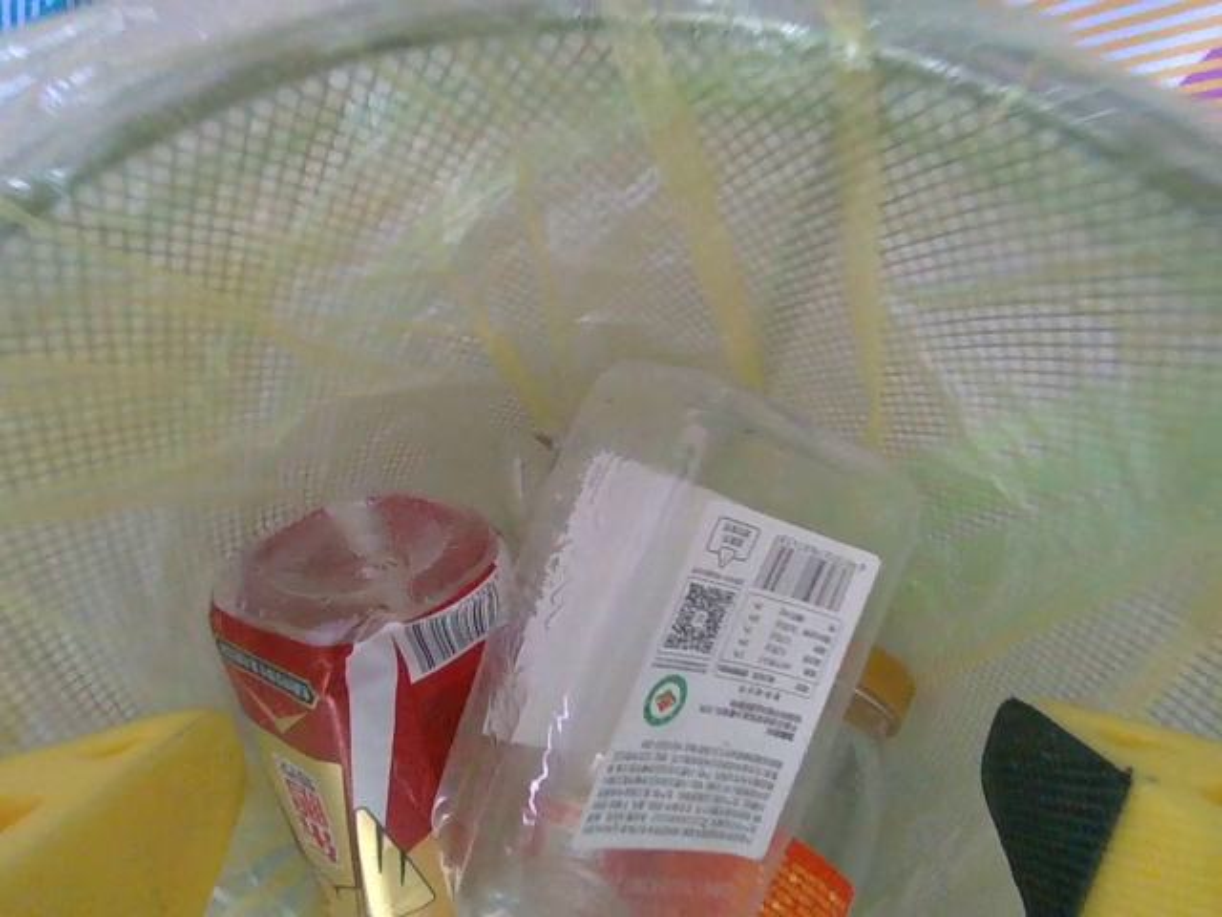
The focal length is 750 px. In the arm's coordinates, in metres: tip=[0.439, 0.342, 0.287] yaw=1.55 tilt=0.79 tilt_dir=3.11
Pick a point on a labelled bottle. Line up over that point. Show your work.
Labelled bottle: pixel (604, 782)
Spot straight below the gripper: (610, 733)
Gap right in the picture ≈ -0.002 m
Gap up in the picture ≈ -0.010 m
Picture right, in the arm's axes = (cos(yaw), sin(yaw)) = (cos(1.55), sin(1.55)) = (0.021, 1.000)
Picture up, in the arm's axes = (-sin(yaw), cos(yaw)) = (-1.000, 0.021)
Move = gap right × picture right + gap up × picture up = -0.002 × (0.021, 1.000) + (-0.010) × (-1.000, 0.021) = (0.010, -0.002) m
Target = tip + move = (0.439, 0.342) + (0.010, -0.002) = (0.449, 0.340) m
Length of the move = √(0.010² + (-0.002)²) = 0.010 m
Already lined up (within 0.02 m)? 0.010 < 0.02, so yes
